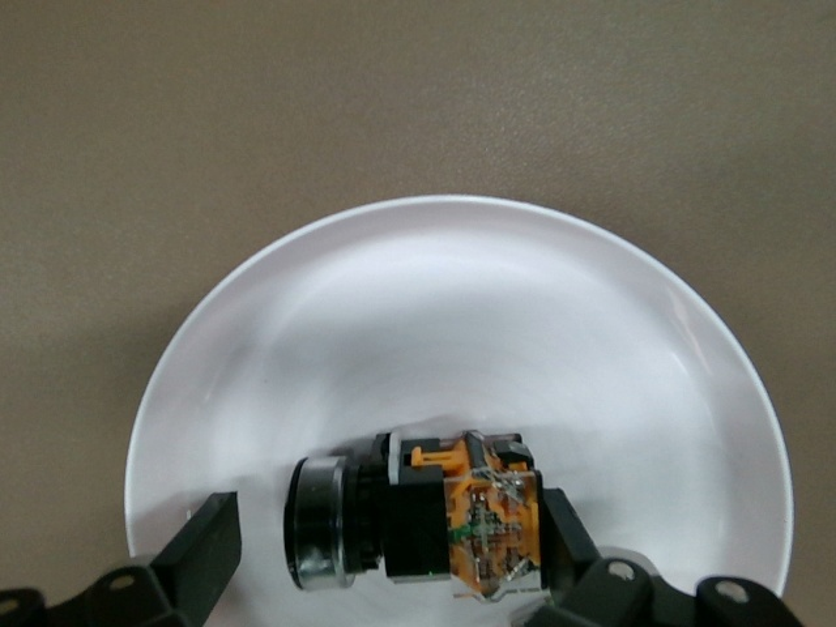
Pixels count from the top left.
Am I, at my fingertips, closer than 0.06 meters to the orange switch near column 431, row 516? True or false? True.
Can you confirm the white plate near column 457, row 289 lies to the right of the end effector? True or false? True.
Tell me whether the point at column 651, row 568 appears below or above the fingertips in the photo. Below.
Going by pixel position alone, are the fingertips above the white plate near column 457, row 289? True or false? False.
